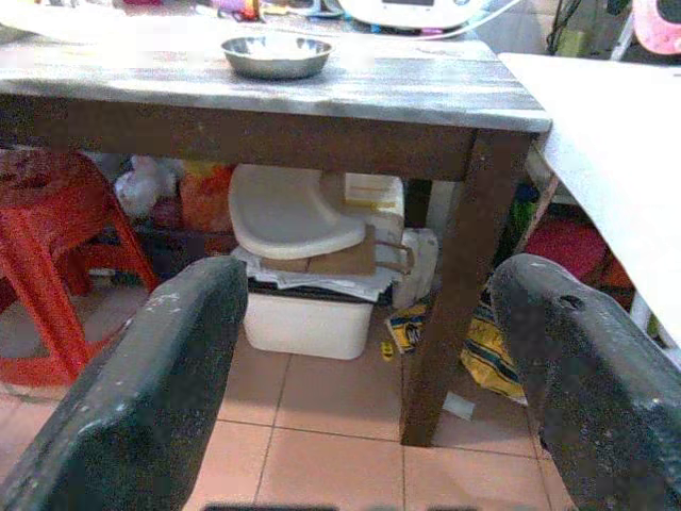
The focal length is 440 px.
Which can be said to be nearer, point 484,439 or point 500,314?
point 500,314

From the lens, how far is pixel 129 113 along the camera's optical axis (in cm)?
49.0

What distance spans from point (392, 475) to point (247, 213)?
632mm

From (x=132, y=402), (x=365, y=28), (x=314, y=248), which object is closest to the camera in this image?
(x=132, y=402)

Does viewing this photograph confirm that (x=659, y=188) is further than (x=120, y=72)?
No

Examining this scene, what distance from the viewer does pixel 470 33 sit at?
797 millimetres

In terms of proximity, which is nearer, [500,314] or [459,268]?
[500,314]

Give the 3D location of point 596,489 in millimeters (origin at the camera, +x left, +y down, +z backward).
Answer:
(-39, 36, -66)

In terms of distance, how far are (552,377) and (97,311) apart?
3.887ft

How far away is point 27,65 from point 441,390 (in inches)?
29.82

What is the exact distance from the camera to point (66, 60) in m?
0.53

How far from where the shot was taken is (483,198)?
0.52 metres

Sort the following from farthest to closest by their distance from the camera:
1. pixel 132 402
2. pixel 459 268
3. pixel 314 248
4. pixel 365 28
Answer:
1. pixel 314 248
2. pixel 365 28
3. pixel 459 268
4. pixel 132 402

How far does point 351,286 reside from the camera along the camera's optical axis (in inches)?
35.06

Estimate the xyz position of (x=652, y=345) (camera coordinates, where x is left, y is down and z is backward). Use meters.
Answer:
(-0.047, 0.014, -0.065)

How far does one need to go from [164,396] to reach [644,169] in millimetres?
398

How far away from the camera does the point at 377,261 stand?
0.94m

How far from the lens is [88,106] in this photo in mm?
487

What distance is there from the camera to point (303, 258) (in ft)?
3.02

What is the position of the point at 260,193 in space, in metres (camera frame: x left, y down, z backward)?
(0.199, -0.148, -1.043)

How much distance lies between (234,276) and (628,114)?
520 millimetres

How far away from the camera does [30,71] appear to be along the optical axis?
0.48 m

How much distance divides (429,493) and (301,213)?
2.090 feet
